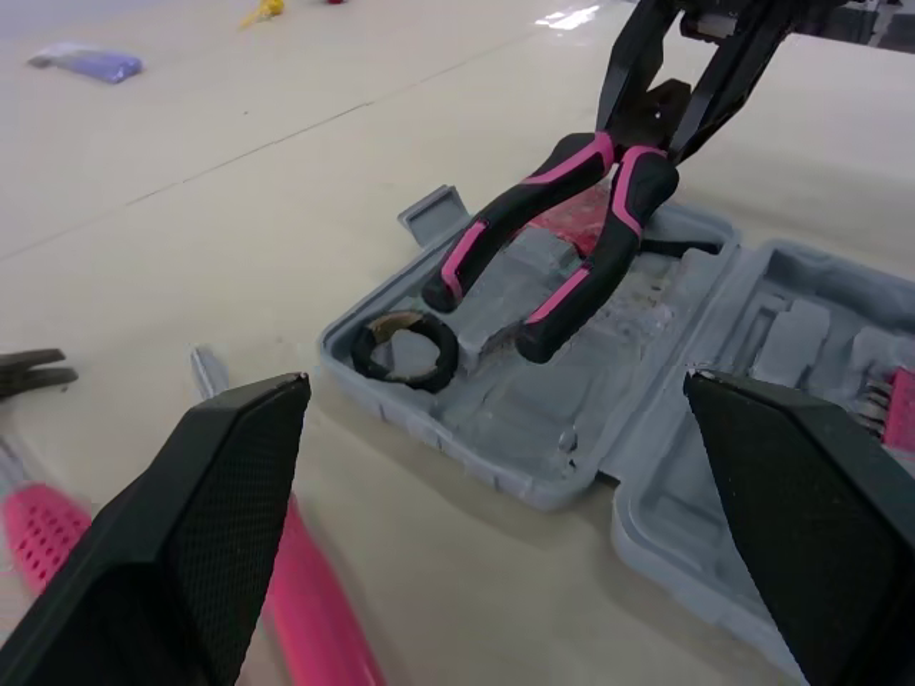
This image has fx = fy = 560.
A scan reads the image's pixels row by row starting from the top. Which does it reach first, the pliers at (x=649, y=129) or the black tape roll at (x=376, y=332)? The pliers.
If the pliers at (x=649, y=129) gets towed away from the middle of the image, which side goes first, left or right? Right.
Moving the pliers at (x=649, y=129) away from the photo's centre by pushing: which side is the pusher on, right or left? Left.
